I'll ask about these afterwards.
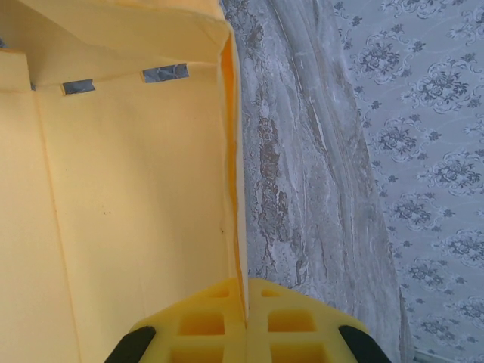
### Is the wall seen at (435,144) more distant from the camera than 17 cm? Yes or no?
Yes

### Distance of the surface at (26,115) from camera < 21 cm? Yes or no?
Yes

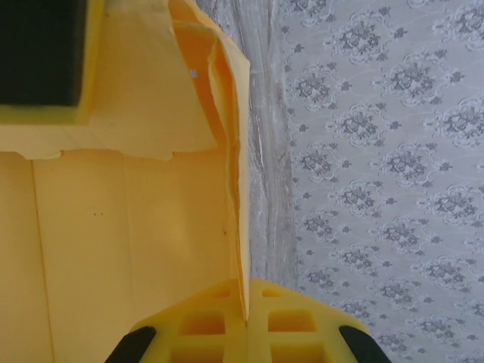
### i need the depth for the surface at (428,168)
41.0 cm

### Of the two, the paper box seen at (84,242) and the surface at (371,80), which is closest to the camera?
The paper box seen at (84,242)

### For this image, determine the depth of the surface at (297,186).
50.5 cm

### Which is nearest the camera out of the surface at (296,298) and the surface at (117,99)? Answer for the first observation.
The surface at (296,298)

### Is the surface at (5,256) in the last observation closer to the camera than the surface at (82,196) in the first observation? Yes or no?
Yes

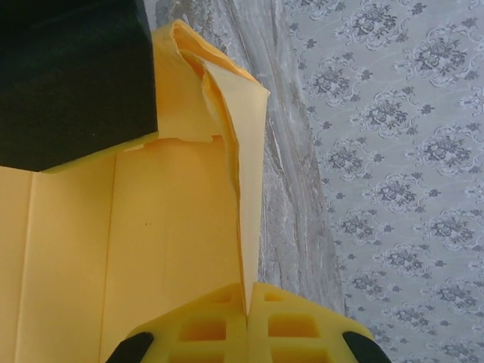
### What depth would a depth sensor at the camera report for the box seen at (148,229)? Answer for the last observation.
15.2 cm

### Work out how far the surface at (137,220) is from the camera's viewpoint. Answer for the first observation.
15.8 cm

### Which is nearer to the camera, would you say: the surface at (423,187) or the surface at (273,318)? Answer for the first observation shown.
The surface at (273,318)

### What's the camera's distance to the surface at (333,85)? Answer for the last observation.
42.4 cm

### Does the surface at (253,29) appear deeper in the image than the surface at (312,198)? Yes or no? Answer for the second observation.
No

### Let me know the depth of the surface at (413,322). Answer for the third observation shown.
51.3 cm

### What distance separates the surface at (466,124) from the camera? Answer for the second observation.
37.3 cm

